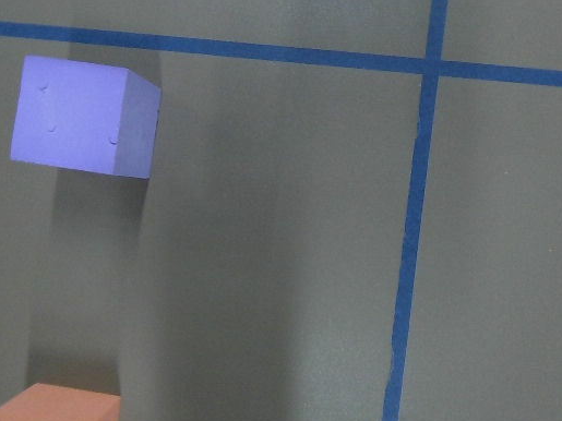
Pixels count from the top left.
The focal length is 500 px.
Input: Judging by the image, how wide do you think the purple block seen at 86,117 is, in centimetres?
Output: 8.1 cm
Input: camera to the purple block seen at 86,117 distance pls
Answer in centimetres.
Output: 27.7 cm
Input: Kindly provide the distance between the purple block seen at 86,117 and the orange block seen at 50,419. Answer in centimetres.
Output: 17.6 cm
